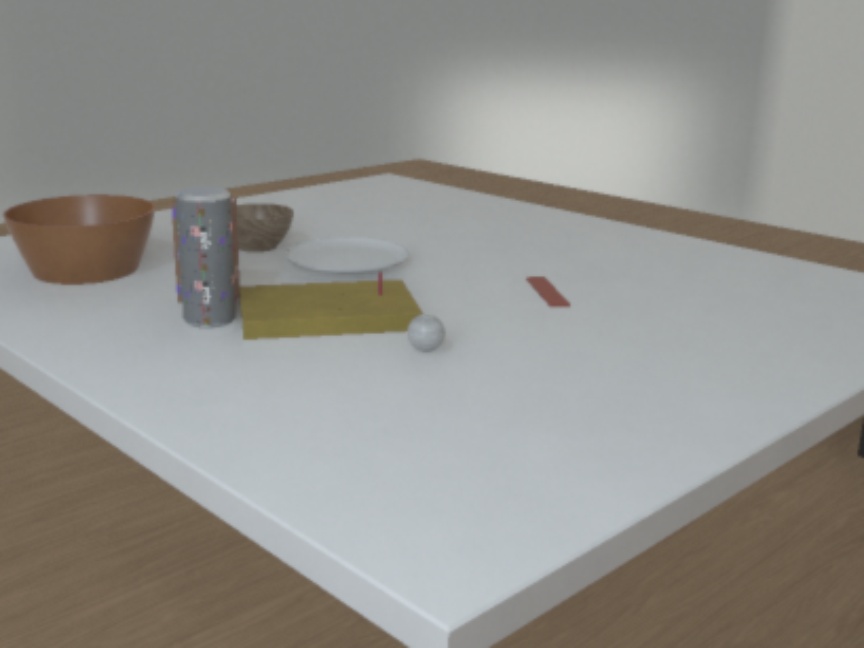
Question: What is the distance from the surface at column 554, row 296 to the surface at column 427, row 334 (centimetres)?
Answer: 23.3 centimetres

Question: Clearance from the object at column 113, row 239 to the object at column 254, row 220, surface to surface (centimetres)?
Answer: 9.0 centimetres

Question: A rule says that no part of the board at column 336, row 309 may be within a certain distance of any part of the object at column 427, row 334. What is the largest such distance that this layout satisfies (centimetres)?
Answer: 3.8 centimetres

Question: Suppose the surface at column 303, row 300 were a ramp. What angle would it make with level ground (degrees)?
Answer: 0 deg

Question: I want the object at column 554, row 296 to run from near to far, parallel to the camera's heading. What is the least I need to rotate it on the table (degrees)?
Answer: 10 deg

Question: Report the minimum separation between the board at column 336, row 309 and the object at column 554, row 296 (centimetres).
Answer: 14.9 centimetres

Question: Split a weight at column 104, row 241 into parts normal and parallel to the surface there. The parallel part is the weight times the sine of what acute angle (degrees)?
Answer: 73 deg

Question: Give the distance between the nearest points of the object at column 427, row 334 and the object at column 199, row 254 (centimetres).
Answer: 18.8 centimetres

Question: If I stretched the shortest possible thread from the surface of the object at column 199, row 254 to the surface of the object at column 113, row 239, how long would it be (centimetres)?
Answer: 14.4 centimetres

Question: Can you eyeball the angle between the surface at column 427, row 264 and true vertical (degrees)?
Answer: 90 deg

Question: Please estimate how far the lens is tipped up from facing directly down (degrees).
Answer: 71 deg

